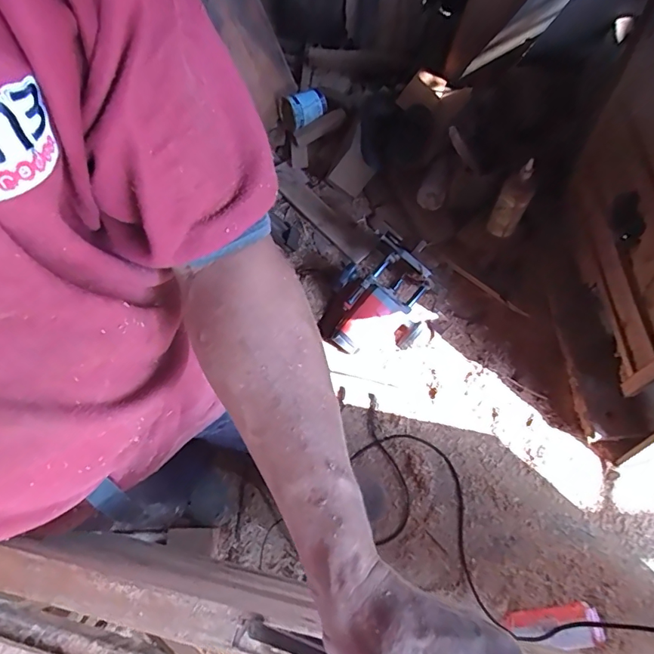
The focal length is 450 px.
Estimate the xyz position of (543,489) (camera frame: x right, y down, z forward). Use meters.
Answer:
(0.553, 0.416, 1.161)

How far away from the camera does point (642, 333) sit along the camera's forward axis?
3.099 ft

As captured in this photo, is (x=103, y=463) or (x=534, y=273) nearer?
(x=103, y=463)

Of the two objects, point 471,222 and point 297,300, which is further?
point 471,222

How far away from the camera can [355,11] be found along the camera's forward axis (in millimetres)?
1971

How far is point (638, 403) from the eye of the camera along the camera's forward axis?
101.8 cm

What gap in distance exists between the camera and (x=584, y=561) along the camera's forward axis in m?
1.095

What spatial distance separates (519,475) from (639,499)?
0.918 feet

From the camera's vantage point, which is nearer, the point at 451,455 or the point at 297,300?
the point at 297,300

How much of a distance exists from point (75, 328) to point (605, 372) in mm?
1189

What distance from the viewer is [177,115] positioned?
0.236 m

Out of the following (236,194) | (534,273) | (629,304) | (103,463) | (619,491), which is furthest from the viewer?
(534,273)

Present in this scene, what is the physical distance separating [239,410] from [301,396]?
4.1 cm

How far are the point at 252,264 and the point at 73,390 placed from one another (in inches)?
5.34

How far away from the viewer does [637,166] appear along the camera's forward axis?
915 millimetres

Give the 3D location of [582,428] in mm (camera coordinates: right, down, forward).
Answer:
(644, 256, 1145)

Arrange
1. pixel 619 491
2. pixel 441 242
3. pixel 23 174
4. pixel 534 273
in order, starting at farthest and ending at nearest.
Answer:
1. pixel 441 242
2. pixel 534 273
3. pixel 619 491
4. pixel 23 174

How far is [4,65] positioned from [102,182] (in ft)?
0.240

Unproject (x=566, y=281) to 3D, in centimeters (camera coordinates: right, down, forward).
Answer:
(65.5, -12.5, 124.5)

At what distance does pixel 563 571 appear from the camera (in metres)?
1.088

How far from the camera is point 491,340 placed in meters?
1.321

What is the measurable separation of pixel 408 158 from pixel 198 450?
1.112 meters

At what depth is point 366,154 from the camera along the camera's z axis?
157.7cm
